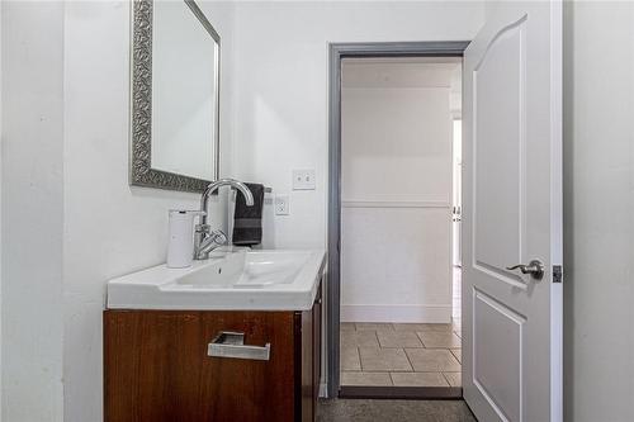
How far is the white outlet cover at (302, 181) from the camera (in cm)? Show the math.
Edge pixels: (292, 179), (315, 179)
Real size ≈ 12.7 cm
Size in pixels = 315 - 292 = 23 px
Focal length ≈ 350 px
Distance from the camera = focal length × real size / size in pixels = 350 × 12.7 / 23 = 193.3 cm
